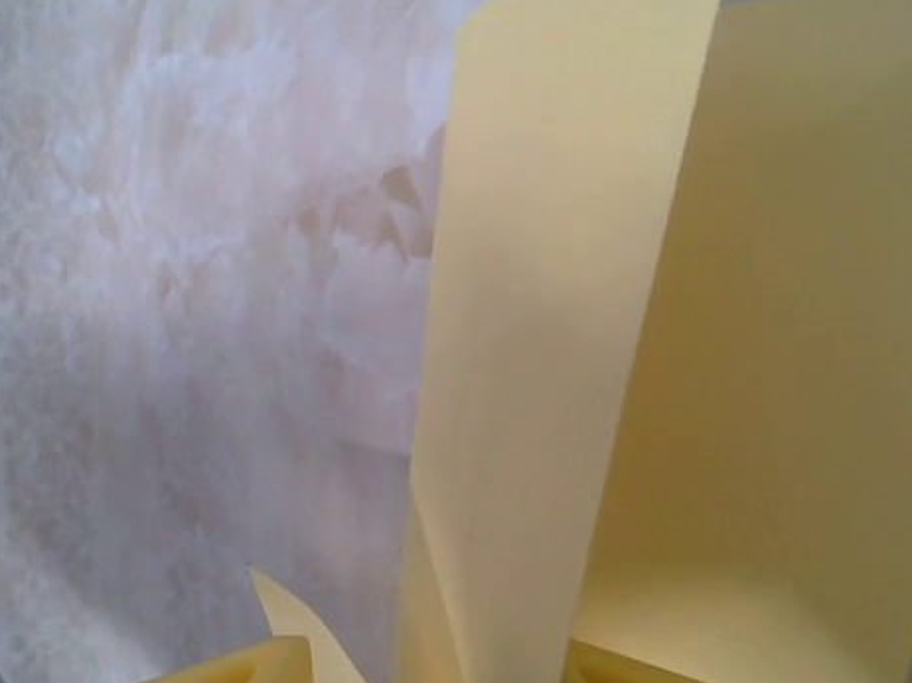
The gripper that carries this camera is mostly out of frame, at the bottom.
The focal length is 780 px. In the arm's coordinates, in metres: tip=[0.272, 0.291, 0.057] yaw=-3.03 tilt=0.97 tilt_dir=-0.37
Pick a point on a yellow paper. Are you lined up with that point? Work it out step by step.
Yellow paper: pixel (863, 166)
Going straight down, the gripper lands at: (655, 594)
Offset right in the image ≈ 0.029 m
Offset up in the image ≈ 0.062 m
Image right, in the arm's axes = (cos(yaw), sin(yaw)) = (cos(-3.03), sin(-3.03)) = (-0.994, -0.111)
Image up, in the arm's axes = (-sin(yaw), cos(yaw)) = (0.111, -0.994)
Move = offset right × image right + offset up × image up = 0.029 × (-0.994, -0.111) + 0.062 × (0.111, -0.994) = (-0.022, -0.065) m
Goal = tip + move = (0.272, 0.291) + (-0.022, -0.065) = (0.250, 0.226) m
Length of the move = √((-0.022)² + (-0.065)²) = 0.069 m
Lined up (within 0.02 m)? 0.069 ≥ 0.02, so no
